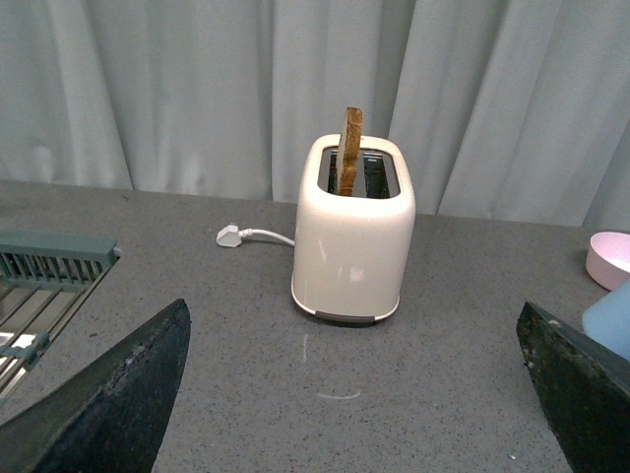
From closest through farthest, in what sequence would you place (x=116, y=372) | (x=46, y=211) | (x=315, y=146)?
(x=116, y=372) → (x=315, y=146) → (x=46, y=211)

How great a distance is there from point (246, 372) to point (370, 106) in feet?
1.436

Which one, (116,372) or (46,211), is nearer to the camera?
(116,372)

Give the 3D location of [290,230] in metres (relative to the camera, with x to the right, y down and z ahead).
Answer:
(-0.039, -0.020, 0.648)

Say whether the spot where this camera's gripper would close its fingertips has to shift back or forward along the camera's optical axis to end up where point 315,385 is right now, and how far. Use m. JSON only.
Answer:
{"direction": "forward", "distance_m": 0.301}

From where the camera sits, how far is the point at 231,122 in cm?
65.6

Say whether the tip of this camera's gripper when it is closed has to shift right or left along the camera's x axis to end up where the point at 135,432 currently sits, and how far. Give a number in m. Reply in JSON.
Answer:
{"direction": "left", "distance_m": 0.045}

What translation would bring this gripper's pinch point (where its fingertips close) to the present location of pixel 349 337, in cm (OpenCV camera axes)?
(3.1, 9.3, 36.0)

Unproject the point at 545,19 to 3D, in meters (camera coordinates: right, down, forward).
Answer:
(0.310, -0.299, 0.522)

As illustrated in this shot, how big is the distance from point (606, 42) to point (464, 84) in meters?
0.188

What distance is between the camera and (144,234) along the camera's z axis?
2.047 feet

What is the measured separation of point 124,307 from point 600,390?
0.504m

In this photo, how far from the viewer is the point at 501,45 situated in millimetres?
537

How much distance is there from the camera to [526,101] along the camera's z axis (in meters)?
0.579

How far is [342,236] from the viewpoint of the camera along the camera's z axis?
40.1cm

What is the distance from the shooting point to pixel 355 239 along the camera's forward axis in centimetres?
40.1

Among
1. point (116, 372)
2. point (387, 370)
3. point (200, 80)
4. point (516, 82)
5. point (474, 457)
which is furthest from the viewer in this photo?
point (200, 80)

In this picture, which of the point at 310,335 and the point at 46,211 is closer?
the point at 310,335

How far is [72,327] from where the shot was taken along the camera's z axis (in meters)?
0.453

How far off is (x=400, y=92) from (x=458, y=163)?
0.503 feet

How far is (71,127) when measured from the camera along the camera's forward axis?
0.679m

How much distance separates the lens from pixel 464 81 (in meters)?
0.594

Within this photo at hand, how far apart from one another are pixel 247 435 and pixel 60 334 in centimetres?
25.5

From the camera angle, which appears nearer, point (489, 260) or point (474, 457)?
point (474, 457)

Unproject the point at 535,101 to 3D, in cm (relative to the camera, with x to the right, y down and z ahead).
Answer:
(33.6, -21.4, 59.1)

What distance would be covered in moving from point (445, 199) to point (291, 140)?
0.938ft

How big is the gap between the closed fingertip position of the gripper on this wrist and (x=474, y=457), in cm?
33.0
